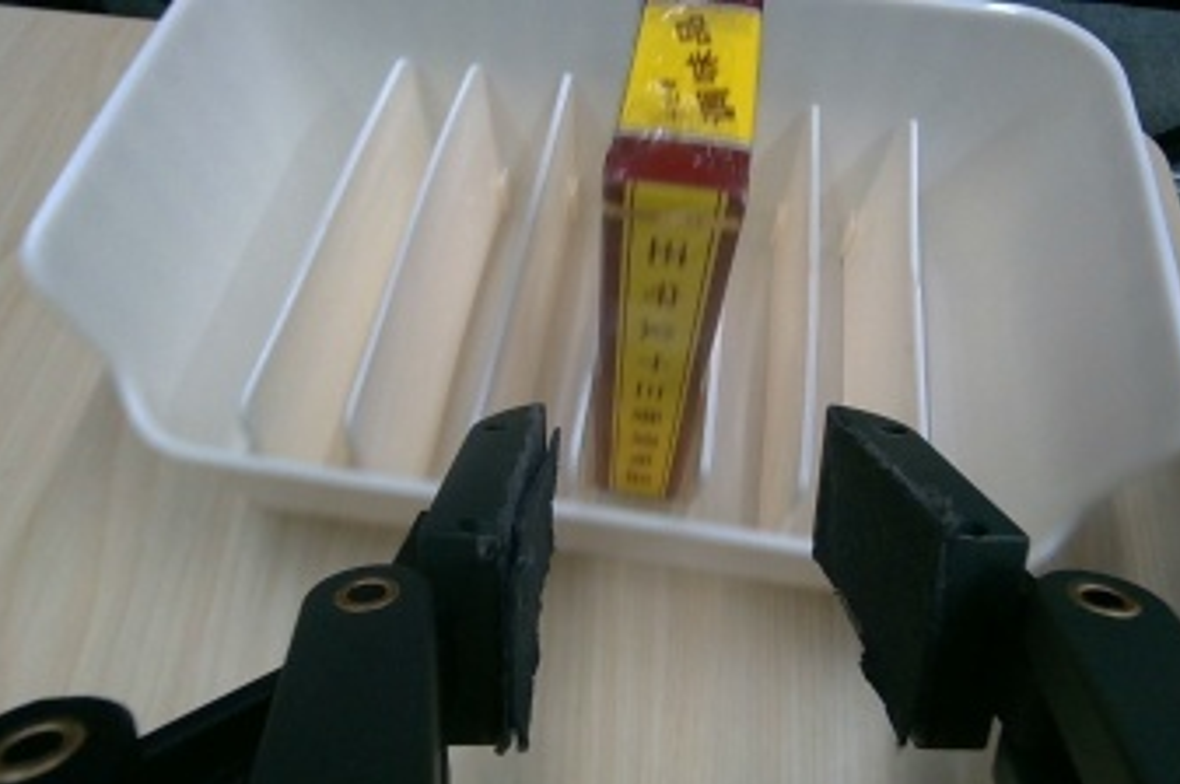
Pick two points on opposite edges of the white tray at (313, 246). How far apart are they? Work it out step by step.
Real span ≈ 23.3 cm
Edges: (40, 292), (1178, 292)
Apparent span = 1178 - 40 = 1138 px
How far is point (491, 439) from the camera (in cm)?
9.4
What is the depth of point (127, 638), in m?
0.205
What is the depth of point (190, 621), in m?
0.208
